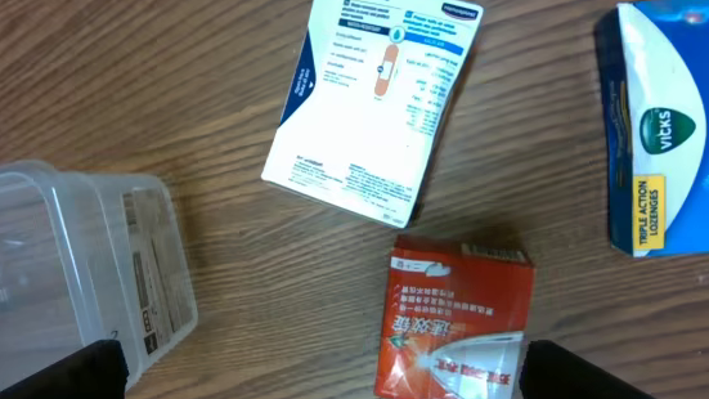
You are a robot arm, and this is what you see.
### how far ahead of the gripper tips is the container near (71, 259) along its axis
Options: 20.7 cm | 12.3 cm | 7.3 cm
7.3 cm

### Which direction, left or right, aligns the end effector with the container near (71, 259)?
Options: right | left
left

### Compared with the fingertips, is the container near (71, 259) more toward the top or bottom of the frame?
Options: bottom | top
top

